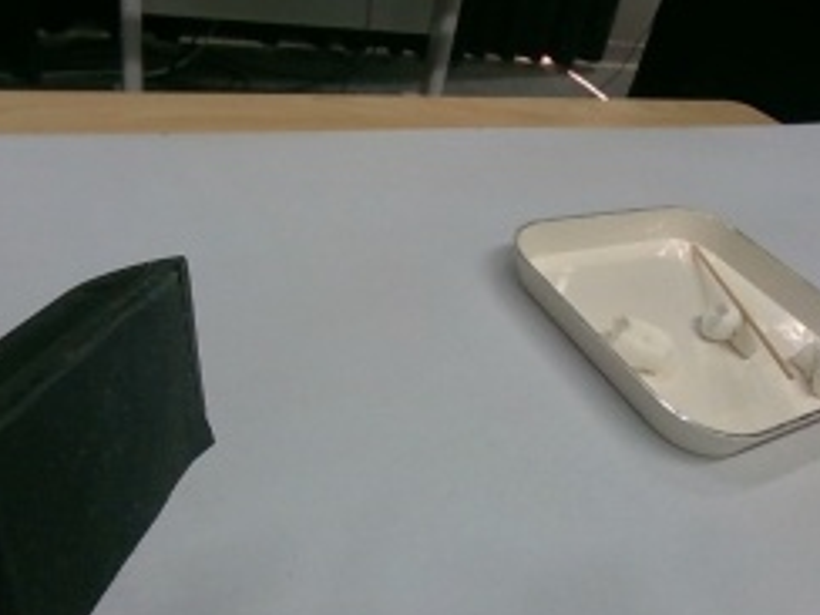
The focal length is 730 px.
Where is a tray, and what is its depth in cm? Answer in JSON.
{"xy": [636, 277], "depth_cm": 37.8}
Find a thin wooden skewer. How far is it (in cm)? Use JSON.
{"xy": [697, 250], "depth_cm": 41.7}
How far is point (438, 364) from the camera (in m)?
0.289
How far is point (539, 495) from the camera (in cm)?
24.6
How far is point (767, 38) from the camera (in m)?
1.256
